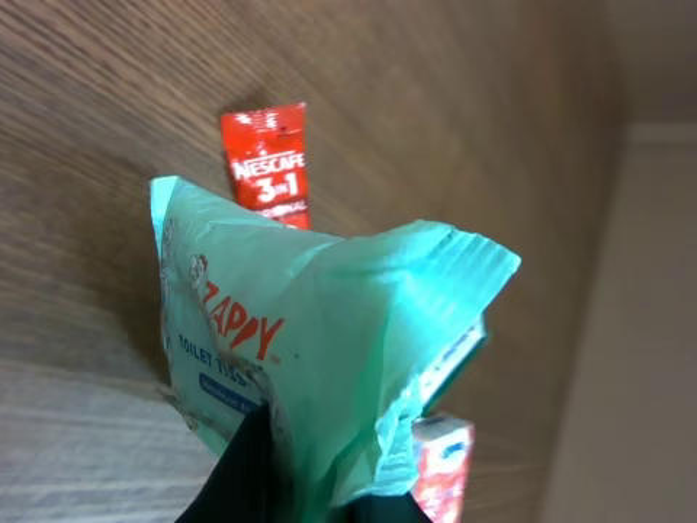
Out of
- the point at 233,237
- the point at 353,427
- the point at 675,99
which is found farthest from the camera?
the point at 675,99

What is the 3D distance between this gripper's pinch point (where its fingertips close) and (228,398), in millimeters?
22

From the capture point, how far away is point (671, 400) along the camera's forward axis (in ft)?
1.975

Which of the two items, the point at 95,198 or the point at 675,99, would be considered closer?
the point at 95,198

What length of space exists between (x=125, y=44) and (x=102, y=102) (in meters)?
0.020

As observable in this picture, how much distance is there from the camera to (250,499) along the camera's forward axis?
0.197ft

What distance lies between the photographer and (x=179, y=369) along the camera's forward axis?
12.3cm

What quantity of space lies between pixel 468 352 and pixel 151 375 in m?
0.202

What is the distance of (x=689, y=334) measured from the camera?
0.614 metres

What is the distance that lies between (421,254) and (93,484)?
14.1 cm

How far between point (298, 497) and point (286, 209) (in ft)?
0.415

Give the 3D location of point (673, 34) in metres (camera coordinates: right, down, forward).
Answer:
(0.367, -0.259, 0.563)

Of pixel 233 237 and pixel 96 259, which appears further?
pixel 96 259

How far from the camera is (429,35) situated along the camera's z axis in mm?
272

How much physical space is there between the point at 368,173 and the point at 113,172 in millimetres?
132

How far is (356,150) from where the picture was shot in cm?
23.4

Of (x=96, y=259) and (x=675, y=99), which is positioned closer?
(x=96, y=259)

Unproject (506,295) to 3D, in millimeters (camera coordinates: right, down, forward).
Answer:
(135, 29, 419)

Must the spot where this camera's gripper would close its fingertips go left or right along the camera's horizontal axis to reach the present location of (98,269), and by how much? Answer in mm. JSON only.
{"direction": "left", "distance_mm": 70}

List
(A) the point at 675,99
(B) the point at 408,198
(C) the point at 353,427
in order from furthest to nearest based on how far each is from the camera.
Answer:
1. (A) the point at 675,99
2. (B) the point at 408,198
3. (C) the point at 353,427

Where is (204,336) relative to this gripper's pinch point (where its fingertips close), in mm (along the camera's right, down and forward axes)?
(-26, -17, 14)

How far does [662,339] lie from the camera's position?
0.625 metres

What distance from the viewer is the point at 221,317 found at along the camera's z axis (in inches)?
3.62

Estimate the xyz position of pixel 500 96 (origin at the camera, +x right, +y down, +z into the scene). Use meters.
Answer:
(0.112, -0.123, 0.360)

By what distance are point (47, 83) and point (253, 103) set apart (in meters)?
0.075

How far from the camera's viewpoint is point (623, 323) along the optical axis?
0.651 metres

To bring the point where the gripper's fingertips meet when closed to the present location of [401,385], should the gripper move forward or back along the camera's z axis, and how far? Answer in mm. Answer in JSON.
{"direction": "back", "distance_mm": 23}
